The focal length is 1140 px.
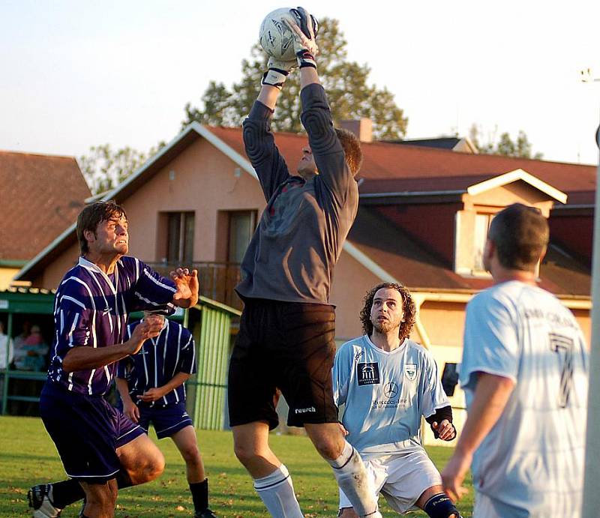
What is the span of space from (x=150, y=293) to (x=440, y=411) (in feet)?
6.96

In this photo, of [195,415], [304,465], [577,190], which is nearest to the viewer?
[304,465]

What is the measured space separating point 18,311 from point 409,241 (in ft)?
33.1

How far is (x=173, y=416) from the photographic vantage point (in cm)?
941

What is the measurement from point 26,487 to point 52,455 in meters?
4.46

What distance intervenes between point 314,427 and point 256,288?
29.8 inches

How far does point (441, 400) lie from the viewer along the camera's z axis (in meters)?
7.65

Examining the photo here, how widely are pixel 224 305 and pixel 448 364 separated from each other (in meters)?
18.6

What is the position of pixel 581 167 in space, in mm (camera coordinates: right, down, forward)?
(9303, -3023, 37719)

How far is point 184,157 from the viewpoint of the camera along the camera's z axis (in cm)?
3428

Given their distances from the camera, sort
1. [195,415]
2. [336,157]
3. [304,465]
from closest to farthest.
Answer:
[336,157] → [304,465] → [195,415]

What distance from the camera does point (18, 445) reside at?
16.2m

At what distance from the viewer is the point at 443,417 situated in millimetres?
7543

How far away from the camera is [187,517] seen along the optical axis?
8.91 meters

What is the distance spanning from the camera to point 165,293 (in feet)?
22.7

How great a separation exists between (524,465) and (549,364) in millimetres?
397

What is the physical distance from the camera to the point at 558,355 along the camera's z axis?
445 centimetres

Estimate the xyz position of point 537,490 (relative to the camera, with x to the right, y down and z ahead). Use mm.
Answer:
(912, 890, 4387)

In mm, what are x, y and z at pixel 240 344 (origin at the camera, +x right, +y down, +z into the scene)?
(-305, 437, 5832)

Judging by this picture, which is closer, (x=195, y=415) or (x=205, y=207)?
(x=195, y=415)

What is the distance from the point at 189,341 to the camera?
32.4 ft

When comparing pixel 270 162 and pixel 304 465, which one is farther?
pixel 304 465
